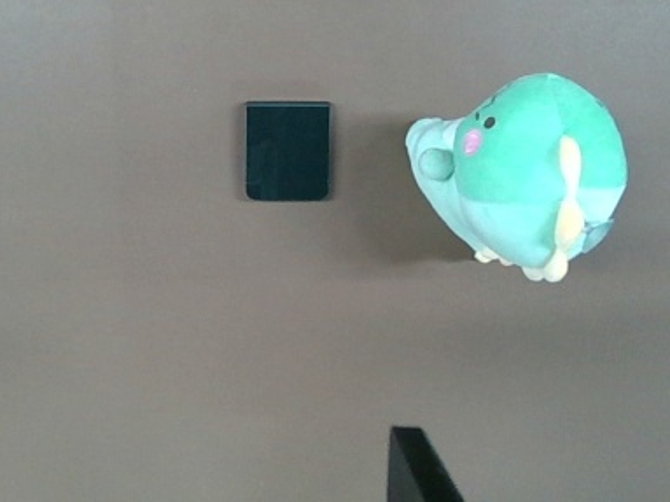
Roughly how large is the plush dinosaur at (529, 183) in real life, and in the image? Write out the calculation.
Physical size: about 12.0 cm
Endpoints: (493, 97), (566, 273)
Size in pixels = sqrt((566 - 493)^2 + (273 - 97)^2) = 191 px
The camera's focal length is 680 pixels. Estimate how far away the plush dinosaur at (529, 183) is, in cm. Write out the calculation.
Distance = focal length * physical size / size in pixels = 680 * 12.0 / 191 = 42.7 cm
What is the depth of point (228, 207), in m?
0.600
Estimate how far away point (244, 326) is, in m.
0.618
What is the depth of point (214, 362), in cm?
62.5
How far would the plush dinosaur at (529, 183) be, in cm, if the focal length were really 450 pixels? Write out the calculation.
Distance = focal length * physical size / size in pixels = 450 * 12.0 / 191 = 28.3 cm
